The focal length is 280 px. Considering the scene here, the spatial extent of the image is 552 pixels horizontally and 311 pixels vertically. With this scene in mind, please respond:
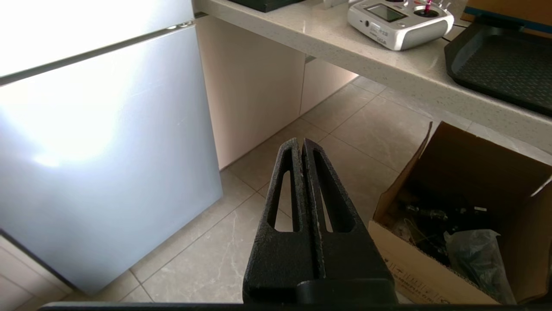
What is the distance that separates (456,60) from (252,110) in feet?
2.833

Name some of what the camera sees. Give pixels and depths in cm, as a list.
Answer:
- open cardboard box (470,207): 114.3 cm
- tiled floor (344,142): 155.9 cm

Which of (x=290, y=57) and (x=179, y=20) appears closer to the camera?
(x=179, y=20)

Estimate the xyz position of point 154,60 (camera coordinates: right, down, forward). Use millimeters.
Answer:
(-312, -244, 704)

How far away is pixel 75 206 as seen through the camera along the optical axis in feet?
2.404

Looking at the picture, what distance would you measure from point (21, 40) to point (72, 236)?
521mm

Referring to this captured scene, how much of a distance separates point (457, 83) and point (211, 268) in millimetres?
971

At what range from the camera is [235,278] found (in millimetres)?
1023

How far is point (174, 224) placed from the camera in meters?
1.081

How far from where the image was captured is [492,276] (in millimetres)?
746

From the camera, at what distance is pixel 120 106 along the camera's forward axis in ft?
2.287

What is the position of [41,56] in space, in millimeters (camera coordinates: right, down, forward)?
(-458, -194, 533)

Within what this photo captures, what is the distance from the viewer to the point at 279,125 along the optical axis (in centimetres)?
145.3

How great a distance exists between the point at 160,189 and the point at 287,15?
67.1cm

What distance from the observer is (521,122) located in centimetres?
40.4

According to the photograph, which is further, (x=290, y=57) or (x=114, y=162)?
(x=290, y=57)

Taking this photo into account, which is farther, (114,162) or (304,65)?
(304,65)

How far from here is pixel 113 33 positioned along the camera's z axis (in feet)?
1.987
